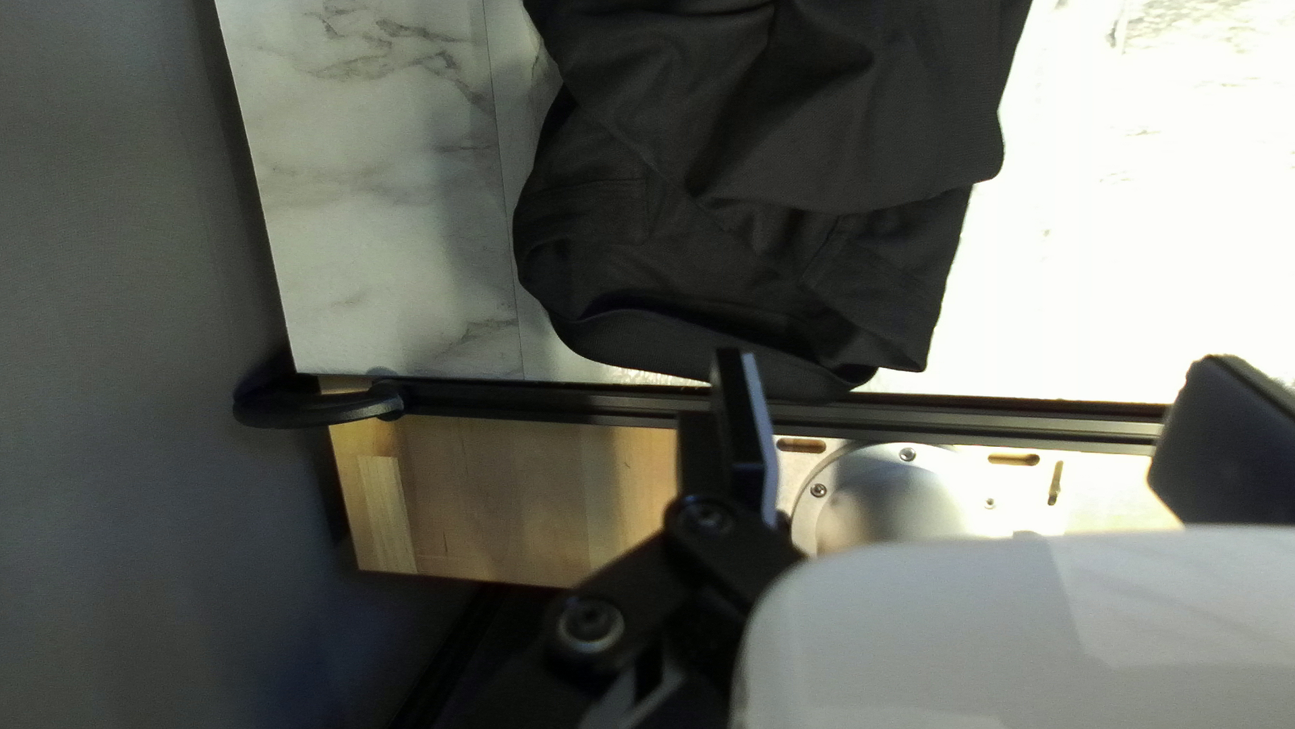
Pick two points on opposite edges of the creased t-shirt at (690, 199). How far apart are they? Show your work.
Actual size ~ 21.4 cm
Edge pixels: (519, 199), (967, 199)
Apparent size = 967 - 519 = 448 px
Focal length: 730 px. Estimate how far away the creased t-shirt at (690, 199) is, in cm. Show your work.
Depth = focal length * actual size / apparent size = 730 * 21.4 / 448 = 34.9 cm
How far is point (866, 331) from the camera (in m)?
0.35
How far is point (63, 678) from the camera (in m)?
0.36
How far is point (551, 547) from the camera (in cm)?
50.5
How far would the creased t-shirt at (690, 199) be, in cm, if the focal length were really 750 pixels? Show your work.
Depth = focal length * actual size / apparent size = 750 * 21.4 / 448 = 35.8 cm
